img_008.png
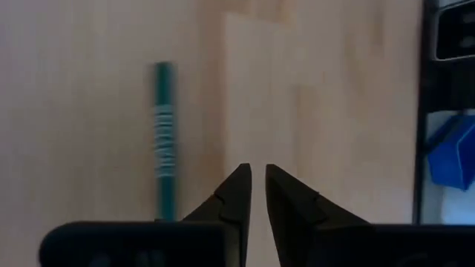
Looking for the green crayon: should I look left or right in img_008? left
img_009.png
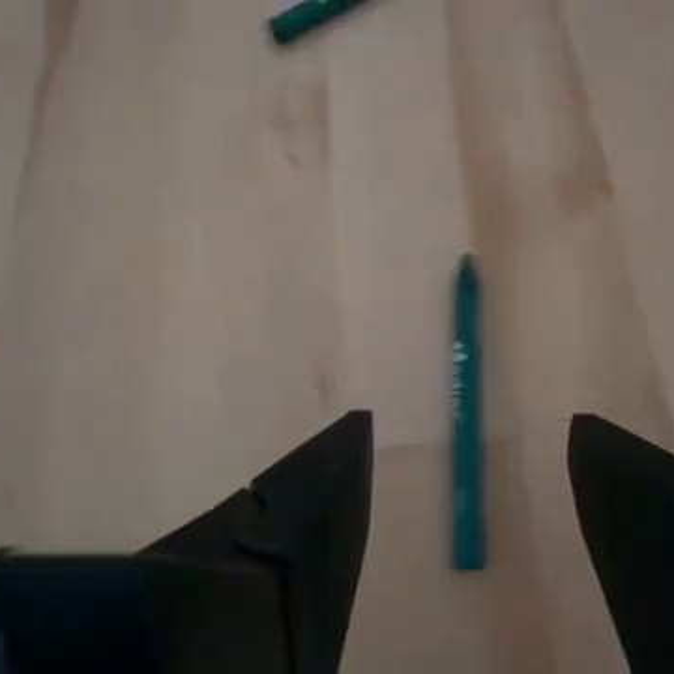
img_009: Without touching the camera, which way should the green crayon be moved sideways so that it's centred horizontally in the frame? left
